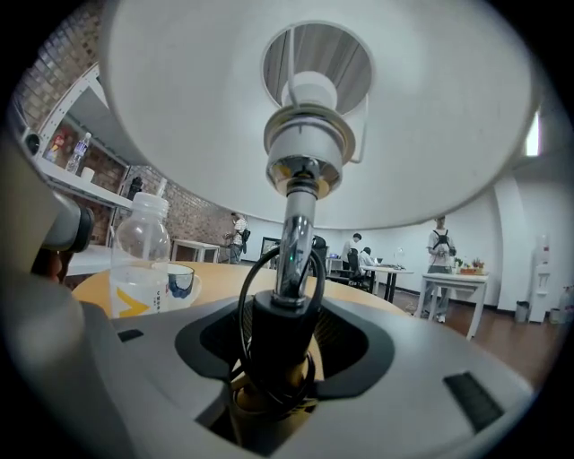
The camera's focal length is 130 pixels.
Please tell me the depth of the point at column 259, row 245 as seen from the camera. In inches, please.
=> ~227.0 in
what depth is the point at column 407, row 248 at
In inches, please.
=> ~122.4 in
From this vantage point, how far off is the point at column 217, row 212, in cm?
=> ~367.0 cm
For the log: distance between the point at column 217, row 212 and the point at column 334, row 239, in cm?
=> ~492.5 cm
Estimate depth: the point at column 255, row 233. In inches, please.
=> ~226.8 in
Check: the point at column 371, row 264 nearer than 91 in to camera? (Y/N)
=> N
